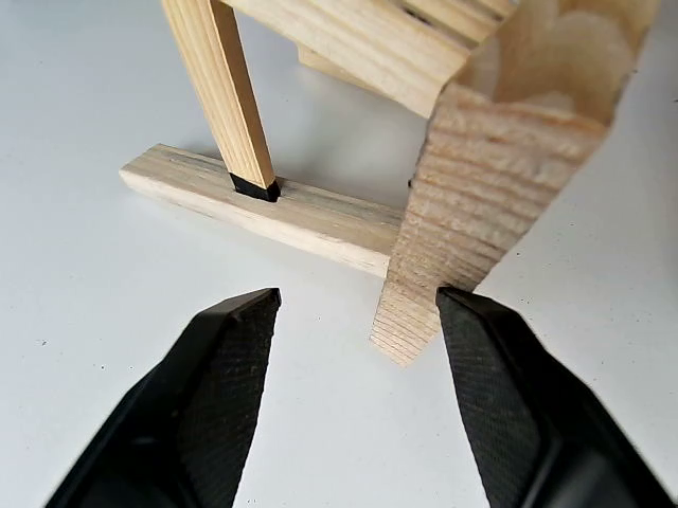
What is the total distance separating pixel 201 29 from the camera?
129 mm

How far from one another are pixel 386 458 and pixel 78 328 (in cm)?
18.7

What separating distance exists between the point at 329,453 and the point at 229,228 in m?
0.157

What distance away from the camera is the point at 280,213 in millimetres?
202

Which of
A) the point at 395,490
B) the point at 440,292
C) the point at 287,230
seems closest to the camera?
the point at 440,292

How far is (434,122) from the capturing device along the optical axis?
2.52 inches

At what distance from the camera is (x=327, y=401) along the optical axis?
167 mm

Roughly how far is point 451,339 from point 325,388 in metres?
0.104

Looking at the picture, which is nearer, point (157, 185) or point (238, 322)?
point (238, 322)

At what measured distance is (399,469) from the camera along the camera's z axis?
0.152 meters

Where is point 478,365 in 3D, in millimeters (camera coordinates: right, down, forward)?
(28, 20, 70)

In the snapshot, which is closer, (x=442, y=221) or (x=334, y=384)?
(x=442, y=221)

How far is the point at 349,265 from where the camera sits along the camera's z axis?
0.673 feet

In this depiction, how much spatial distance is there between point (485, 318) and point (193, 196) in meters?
0.207

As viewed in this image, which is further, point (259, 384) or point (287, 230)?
point (287, 230)

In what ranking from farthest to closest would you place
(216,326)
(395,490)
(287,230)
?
(287,230)
(395,490)
(216,326)

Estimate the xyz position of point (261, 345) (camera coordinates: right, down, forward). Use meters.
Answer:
(-0.024, 0.019, 0.088)

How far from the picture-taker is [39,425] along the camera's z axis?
161 millimetres

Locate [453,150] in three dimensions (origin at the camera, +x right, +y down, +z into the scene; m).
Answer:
(0.022, -0.026, 0.066)

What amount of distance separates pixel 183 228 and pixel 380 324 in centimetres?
15.9

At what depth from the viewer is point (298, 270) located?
20.7 cm

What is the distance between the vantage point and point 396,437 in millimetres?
158
